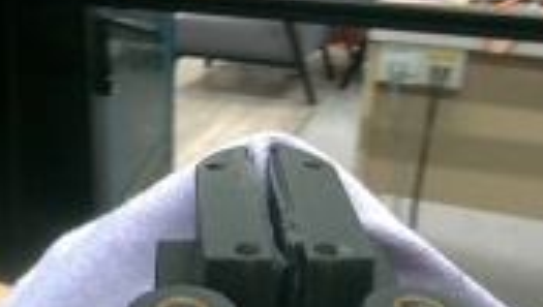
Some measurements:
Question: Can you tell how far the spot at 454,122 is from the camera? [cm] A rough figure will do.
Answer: Roughly 146 cm from the viewpoint.

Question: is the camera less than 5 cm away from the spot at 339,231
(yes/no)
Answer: no

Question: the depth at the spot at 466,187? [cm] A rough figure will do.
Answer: 151 cm, roughly.

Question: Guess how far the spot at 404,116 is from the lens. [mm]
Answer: Estimated at 1490 mm.

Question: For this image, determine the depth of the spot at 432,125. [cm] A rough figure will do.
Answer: 148 cm, roughly.

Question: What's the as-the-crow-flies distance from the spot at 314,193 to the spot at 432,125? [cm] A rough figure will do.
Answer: Roughly 143 cm.

